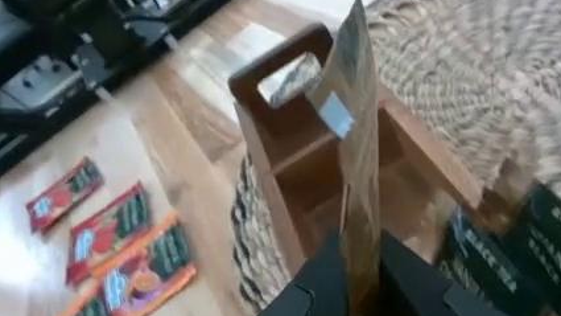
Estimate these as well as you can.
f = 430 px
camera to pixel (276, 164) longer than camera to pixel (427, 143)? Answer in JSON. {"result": true}
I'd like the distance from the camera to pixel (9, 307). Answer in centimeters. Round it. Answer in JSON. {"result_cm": 35}
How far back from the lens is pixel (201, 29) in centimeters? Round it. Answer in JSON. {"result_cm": 56}
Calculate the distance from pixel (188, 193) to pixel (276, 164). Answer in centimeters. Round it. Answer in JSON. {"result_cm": 12}
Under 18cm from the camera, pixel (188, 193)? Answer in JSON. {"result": false}
